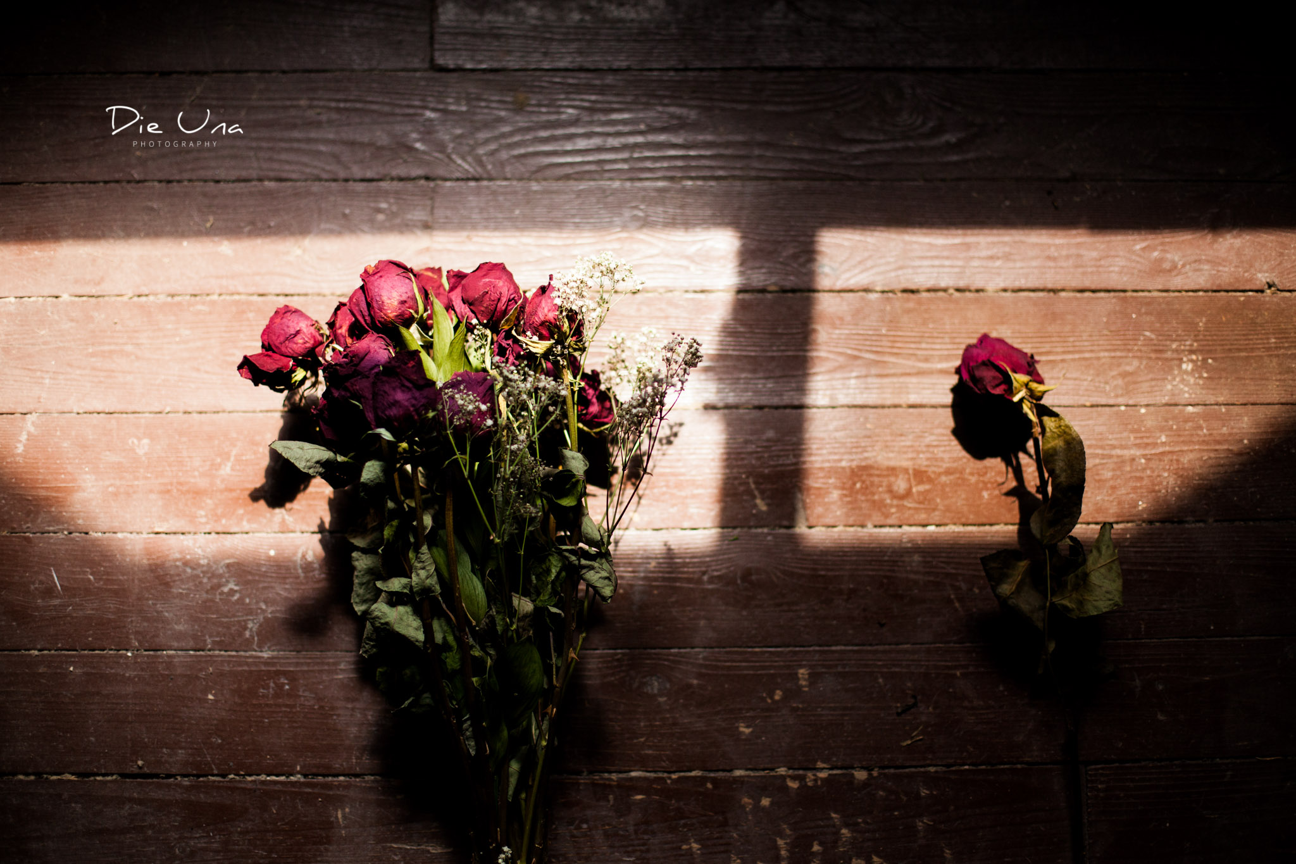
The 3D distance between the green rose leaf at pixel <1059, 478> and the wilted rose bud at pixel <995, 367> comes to 3 in.
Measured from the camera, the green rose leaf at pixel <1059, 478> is 20 in away.
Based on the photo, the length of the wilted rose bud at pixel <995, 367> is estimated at 2 in.
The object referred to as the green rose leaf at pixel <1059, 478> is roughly 3 in long.
